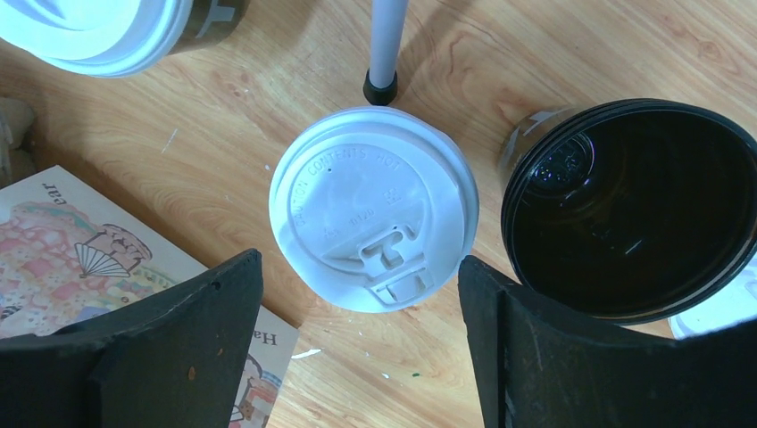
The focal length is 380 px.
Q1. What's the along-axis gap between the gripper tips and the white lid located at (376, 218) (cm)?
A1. 1.6

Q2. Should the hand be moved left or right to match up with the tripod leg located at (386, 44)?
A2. right

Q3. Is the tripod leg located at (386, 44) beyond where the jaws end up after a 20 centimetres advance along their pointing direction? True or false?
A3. False.

